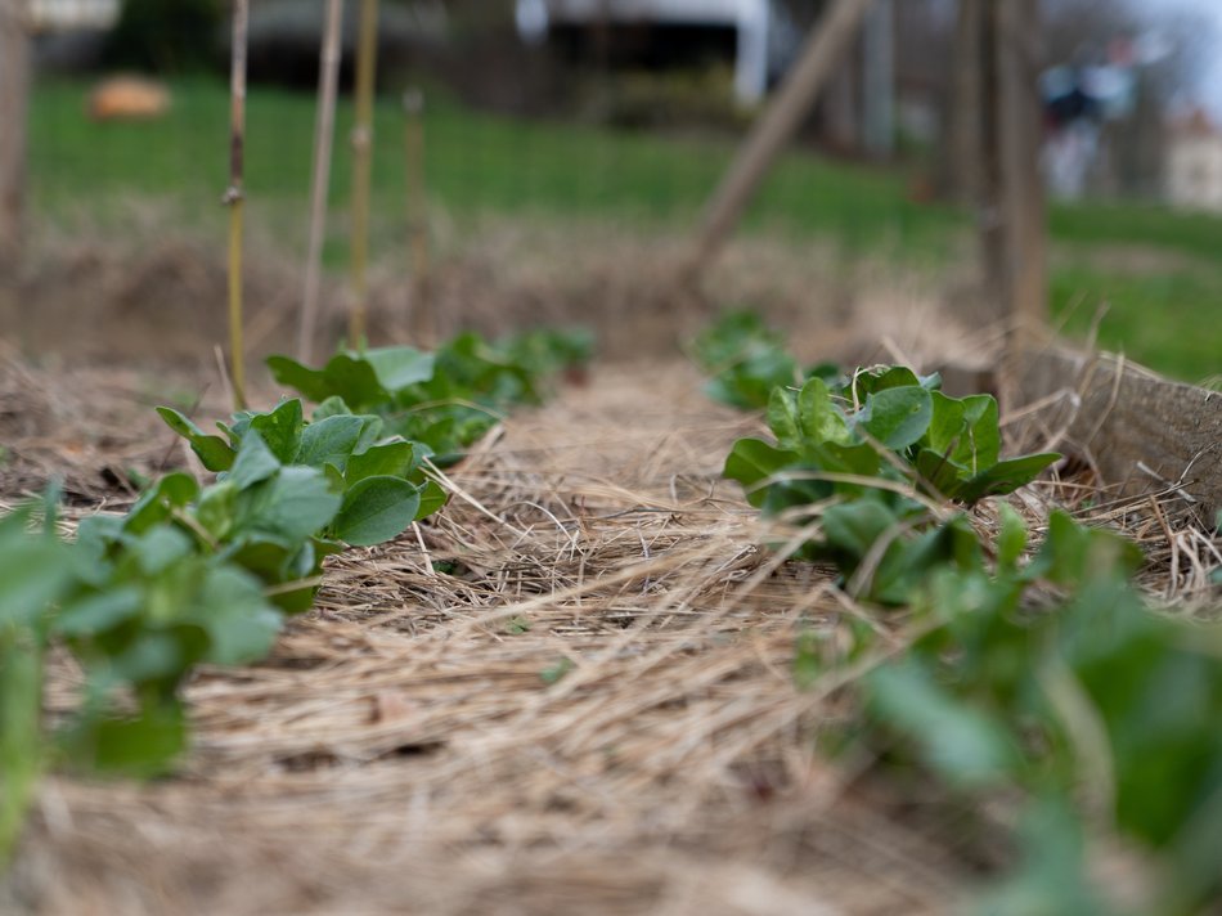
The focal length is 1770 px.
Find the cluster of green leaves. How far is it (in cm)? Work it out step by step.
Pixel: (879, 472)
Opposite edges: (727, 459), (1030, 480)
Apparent size = √((1030 − 727)² + (480 − 459)²) = 304 px
Real size ≈ 13.3 cm
Distance from the camera = focal length × real size ÷ apparent size = 1770 × 13.3 ÷ 304 = 77.4 cm
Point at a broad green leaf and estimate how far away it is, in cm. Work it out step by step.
Pixel: (943, 726)
Opposite edges: (872, 673), (1007, 776)
Apparent size = √((1007 − 872)² + (776 − 673)²) = 170 px
Real size ≈ 5.3 cm
Distance from the camera = focal length × real size ÷ apparent size = 1770 × 5.3 ÷ 170 = 55.2 cm
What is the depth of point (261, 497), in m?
0.724
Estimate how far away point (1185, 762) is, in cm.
53.6
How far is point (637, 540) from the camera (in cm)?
86.6
